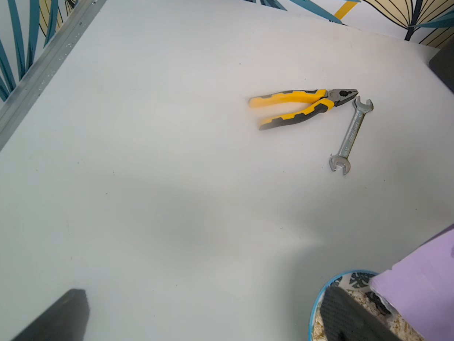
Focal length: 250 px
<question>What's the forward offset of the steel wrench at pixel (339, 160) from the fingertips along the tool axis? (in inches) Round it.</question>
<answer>9 inches</answer>
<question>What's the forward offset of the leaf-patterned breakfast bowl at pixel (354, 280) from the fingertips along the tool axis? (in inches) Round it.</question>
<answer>4 inches</answer>
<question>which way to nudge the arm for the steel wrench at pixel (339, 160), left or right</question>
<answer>Right</answer>
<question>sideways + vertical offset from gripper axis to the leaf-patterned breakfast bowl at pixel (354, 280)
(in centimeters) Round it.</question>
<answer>Right by 14 centimeters, down by 11 centimeters</answer>
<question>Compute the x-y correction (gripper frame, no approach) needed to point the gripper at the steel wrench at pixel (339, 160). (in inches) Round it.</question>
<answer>Right by 7 inches, down by 3 inches</answer>
